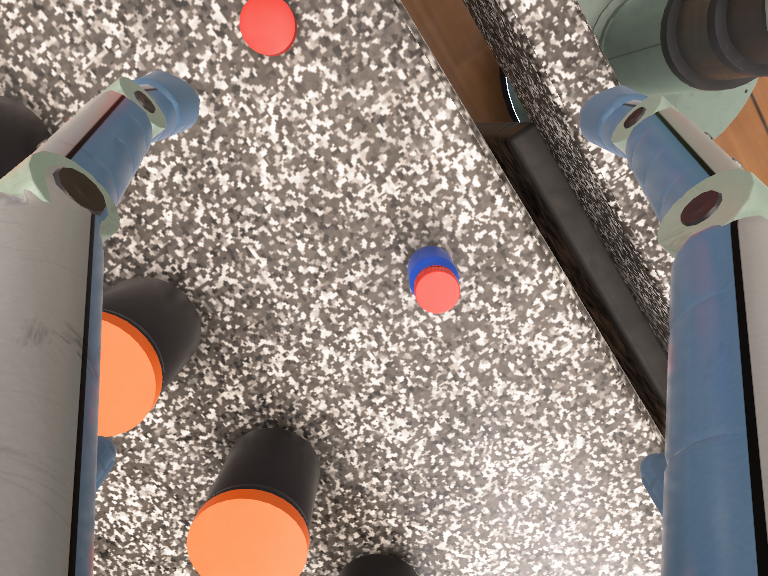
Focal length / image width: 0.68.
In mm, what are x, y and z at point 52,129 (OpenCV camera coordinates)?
(-284, -136, 451)

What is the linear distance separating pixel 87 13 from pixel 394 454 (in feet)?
1.578

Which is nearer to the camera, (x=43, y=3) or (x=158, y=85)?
(x=158, y=85)

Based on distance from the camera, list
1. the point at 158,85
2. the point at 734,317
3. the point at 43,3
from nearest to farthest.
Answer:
1. the point at 734,317
2. the point at 158,85
3. the point at 43,3

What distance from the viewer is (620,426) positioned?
533 millimetres

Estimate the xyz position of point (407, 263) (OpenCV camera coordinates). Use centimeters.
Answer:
(2.2, -2.3, 48.4)

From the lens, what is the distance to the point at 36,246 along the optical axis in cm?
5.9

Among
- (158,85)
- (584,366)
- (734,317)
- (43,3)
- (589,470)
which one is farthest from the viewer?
(589,470)

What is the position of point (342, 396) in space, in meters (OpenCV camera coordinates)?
(-0.041, 0.108, 0.525)

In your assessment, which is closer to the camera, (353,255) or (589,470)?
(353,255)

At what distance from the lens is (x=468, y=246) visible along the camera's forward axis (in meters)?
0.479

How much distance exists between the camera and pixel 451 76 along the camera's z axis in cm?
116.2

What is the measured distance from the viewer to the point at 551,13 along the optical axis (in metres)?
0.476

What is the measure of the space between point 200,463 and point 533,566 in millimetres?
382

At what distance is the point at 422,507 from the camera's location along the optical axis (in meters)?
0.564

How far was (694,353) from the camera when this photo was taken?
0.055 m

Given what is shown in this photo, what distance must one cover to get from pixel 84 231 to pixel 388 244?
1.366 feet

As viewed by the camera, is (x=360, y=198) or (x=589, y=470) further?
(x=589, y=470)

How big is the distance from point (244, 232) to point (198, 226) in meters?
0.041

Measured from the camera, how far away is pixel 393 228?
1.557 feet

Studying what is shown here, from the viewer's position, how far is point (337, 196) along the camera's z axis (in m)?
0.466

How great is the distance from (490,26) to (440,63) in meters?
0.643

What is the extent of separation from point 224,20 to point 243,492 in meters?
0.384
